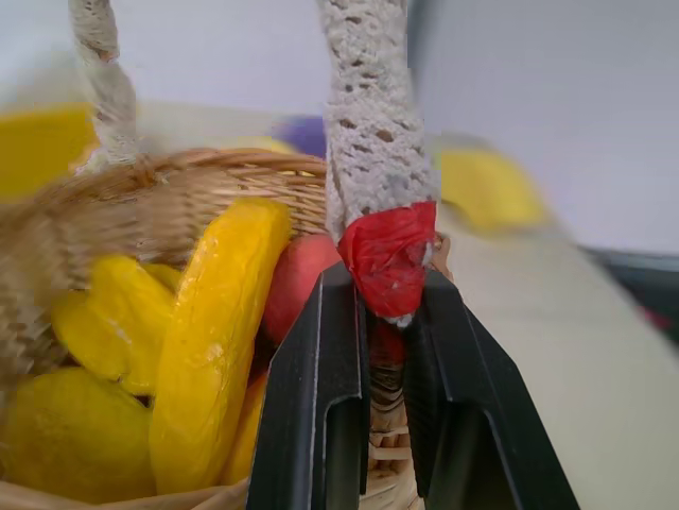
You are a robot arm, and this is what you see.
### Along the viewing direction, how far away is the surface at (x=40, y=207)?
A) 4 inches B) 14 inches C) 7 inches
C) 7 inches

### What's the distance to the surface at (x=357, y=187) from the camera position?
A) 3 inches B) 9 inches C) 5 inches D) 16 inches
A) 3 inches

### Of the surface at (x=27, y=251) and the surface at (x=226, y=459), is the latter farther from the camera?
A) Yes B) No
B) No

### Of the two, the surface at (x=76, y=426) and the surface at (x=333, y=105), which is closest to the camera?
A) the surface at (x=333, y=105) B) the surface at (x=76, y=426)
A) the surface at (x=333, y=105)

### Looking at this photo, what's the depth of the surface at (x=101, y=309)?
A) 2 inches B) 8 inches C) 4 inches D) 1 inch
B) 8 inches

### I want to know how far the surface at (x=76, y=426) is from the surface at (x=27, y=251).
A) 3 inches B) 2 inches C) 7 inches D) 14 inches
A) 3 inches

### Tell me how far it is between the surface at (x=101, y=309) and the surface at (x=333, y=105).
A) 7 inches B) 13 inches
A) 7 inches

